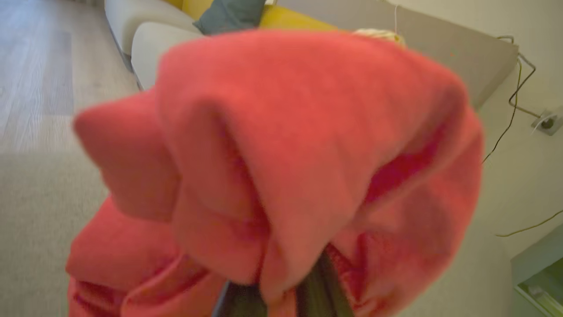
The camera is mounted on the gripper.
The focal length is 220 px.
lens-to-point at x=78, y=217 distance: 7.5 in
the point at x=63, y=66 depth (from camera): 42.9 in
the point at x=64, y=64 z-depth: 43.6 in
depth to the point at x=61, y=202: 7.8 in
depth to the point at x=46, y=263: 6.1 in
estimated depth of the point at x=39, y=237: 6.6 in
distance from camera to the point at x=105, y=45: 59.7 in
